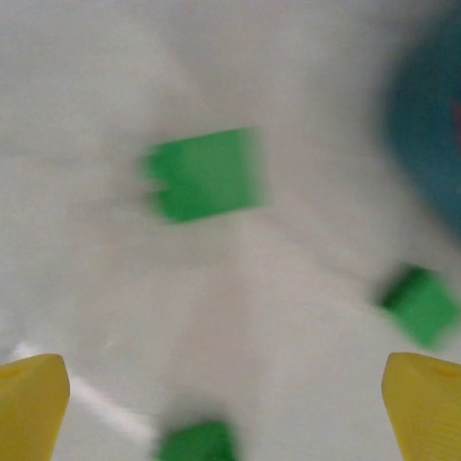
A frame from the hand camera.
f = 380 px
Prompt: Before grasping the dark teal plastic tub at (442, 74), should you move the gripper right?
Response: Yes

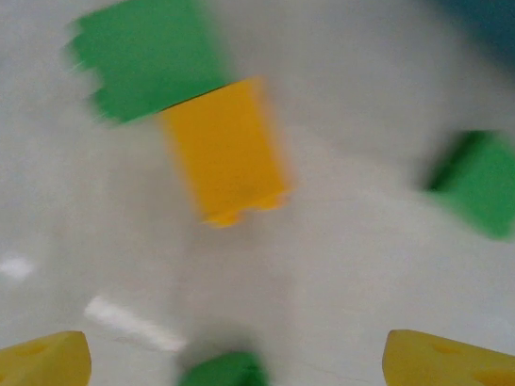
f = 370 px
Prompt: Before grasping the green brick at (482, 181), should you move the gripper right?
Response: Yes

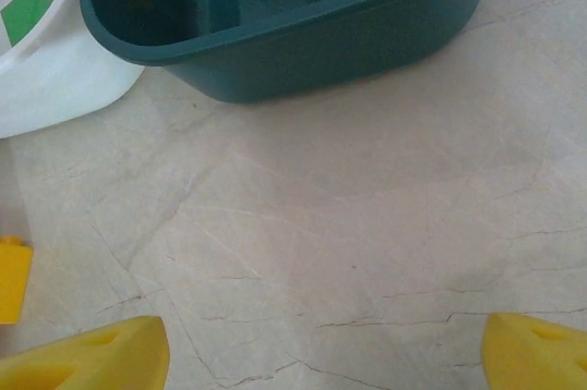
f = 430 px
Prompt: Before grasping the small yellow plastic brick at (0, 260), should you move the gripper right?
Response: No

